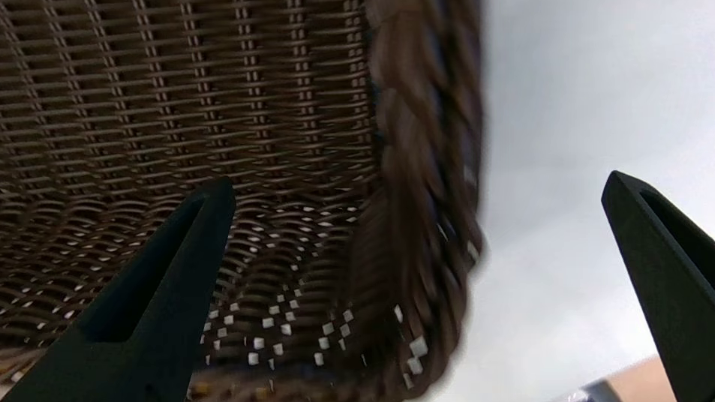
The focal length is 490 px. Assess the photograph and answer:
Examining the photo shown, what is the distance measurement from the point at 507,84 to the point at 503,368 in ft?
0.547

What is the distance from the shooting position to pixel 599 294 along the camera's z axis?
0.849 ft

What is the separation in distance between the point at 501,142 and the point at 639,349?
14.5 centimetres

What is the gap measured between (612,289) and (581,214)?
4.8cm

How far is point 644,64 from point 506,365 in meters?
0.179

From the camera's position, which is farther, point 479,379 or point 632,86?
point 479,379

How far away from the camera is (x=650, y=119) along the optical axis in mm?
224

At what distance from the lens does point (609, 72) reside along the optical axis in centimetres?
22.0

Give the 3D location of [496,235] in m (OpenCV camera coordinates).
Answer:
(0.075, 0.019, 0.257)

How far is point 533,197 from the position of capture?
0.809 ft

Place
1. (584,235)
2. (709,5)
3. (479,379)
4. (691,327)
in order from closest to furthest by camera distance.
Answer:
(691,327)
(709,5)
(584,235)
(479,379)

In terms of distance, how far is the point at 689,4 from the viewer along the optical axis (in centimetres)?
20.6

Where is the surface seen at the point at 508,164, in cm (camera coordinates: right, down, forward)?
(7.6, -1.8, 24.3)

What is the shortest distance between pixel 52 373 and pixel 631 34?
0.792 feet

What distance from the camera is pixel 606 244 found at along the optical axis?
249mm

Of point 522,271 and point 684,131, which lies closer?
point 684,131

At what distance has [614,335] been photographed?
0.265 meters

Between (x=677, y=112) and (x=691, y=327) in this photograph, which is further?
(x=677, y=112)

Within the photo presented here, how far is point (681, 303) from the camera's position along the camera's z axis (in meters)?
0.089

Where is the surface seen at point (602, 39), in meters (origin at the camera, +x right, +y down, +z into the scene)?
(0.111, -0.073, 0.216)

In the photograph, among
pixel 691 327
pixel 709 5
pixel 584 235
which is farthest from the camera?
pixel 584 235

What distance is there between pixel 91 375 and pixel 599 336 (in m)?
0.267

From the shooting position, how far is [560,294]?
10.35 inches
